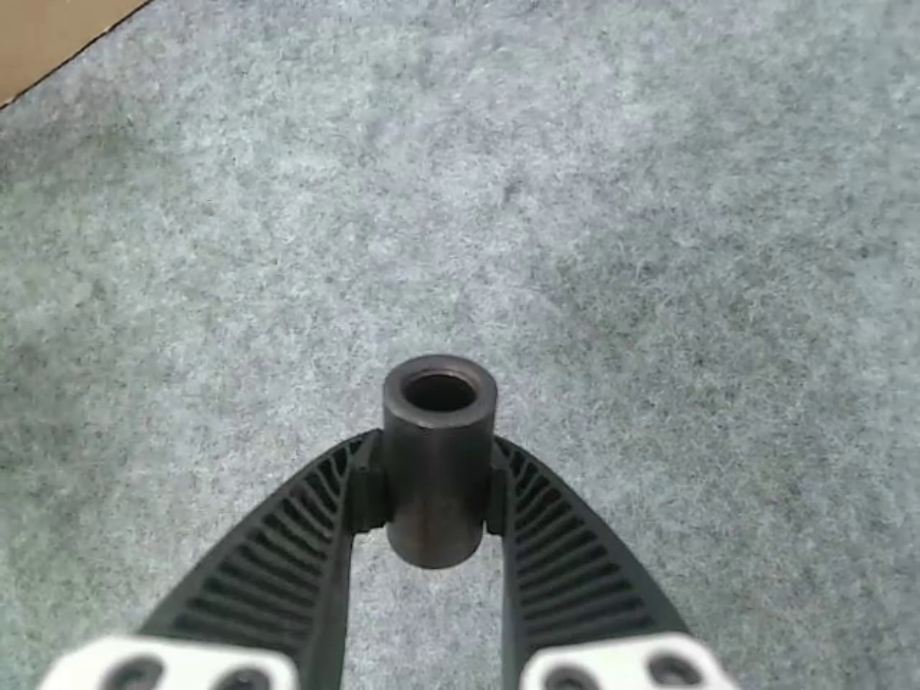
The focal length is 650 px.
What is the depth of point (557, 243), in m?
0.213
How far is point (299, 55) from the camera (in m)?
0.247
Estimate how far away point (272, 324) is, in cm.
22.9
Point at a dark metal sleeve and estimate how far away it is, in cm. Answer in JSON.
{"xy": [439, 457], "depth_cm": 11.1}
